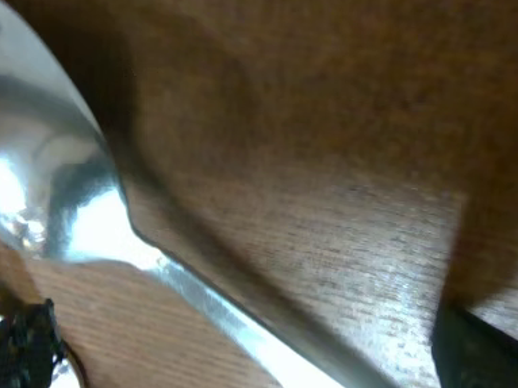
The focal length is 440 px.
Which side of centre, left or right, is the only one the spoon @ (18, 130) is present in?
left
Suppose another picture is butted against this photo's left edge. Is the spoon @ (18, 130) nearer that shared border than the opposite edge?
yes
